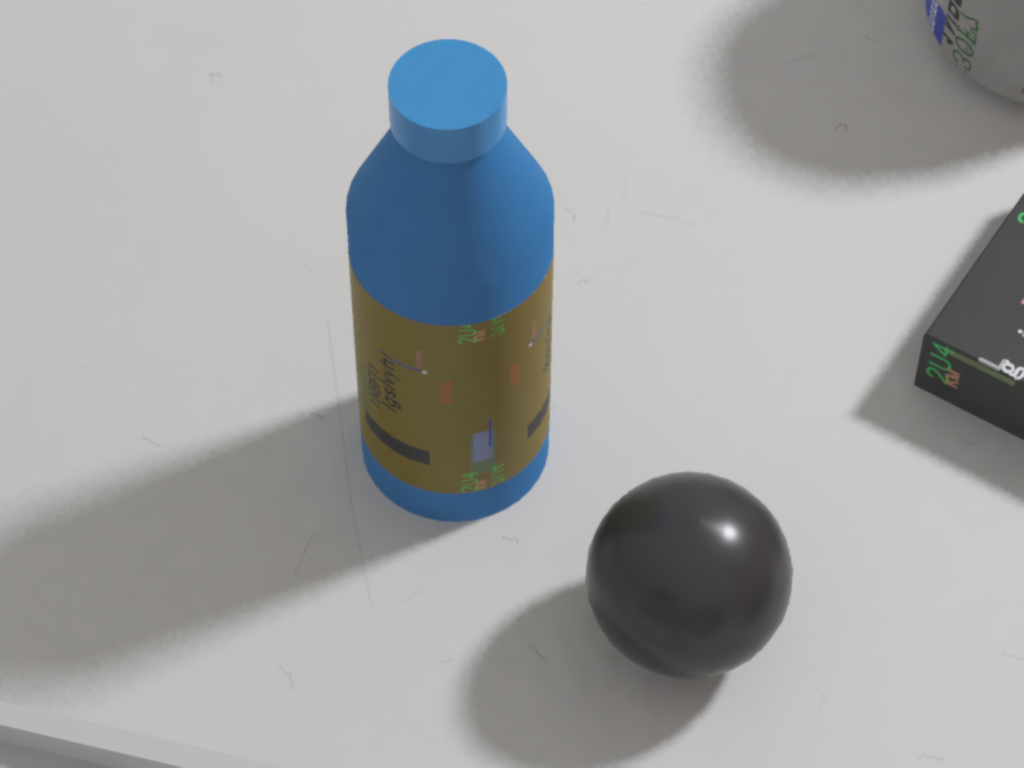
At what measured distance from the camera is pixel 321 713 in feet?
2.696

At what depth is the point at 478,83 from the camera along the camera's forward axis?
2.438 ft

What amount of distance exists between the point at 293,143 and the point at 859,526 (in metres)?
0.222

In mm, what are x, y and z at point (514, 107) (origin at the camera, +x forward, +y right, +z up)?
(948, 1, 88)

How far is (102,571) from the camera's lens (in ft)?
2.782

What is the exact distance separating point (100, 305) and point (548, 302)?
0.168 metres

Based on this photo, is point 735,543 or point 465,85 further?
point 735,543

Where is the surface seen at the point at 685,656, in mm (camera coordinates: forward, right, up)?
(795, 46, -73)

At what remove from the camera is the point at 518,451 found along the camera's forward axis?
841 mm

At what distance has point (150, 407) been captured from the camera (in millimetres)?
881

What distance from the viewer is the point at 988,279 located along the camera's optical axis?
0.876 meters

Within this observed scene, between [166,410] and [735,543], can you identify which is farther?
[166,410]

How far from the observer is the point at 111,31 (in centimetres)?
96.7

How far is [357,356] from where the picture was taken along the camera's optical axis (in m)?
0.825

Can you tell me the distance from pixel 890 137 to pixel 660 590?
0.219m

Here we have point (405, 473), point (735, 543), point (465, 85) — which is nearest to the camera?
point (465, 85)
